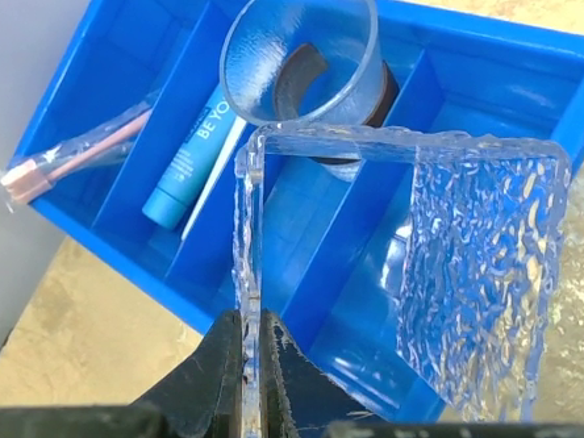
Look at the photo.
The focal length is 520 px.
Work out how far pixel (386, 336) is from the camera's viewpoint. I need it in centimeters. 31 cm
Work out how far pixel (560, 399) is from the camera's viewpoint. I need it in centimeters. 26 cm
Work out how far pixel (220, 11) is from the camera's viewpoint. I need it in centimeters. 37 cm
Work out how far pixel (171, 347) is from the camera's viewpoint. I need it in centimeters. 38 cm
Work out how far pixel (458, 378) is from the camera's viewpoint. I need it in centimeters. 18 cm
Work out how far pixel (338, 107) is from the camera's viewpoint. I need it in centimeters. 24 cm
